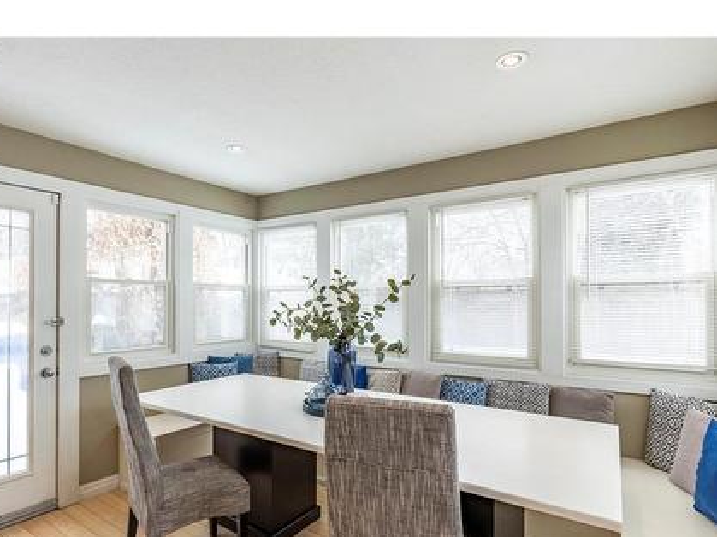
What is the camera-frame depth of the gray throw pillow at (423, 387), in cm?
312.3
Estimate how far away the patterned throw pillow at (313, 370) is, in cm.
375.2
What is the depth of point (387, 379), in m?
3.266
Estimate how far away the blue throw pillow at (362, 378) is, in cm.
338.1
